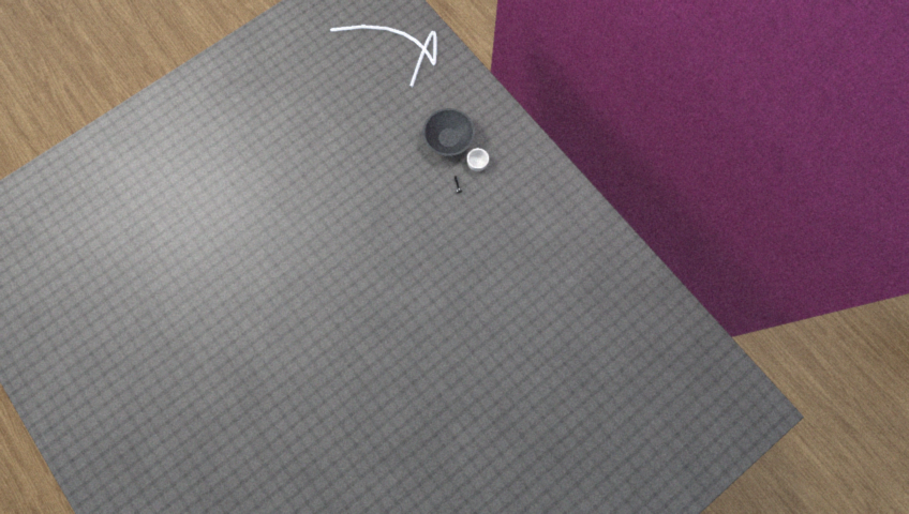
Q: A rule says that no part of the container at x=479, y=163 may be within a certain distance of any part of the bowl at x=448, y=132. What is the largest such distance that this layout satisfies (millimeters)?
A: 8
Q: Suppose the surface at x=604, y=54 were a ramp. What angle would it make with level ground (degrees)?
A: 90
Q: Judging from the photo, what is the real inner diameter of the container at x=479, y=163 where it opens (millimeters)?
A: 30
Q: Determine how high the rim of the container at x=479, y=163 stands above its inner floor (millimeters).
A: 15
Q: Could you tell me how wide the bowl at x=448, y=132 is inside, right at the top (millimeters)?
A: 77
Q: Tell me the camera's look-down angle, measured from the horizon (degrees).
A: 75
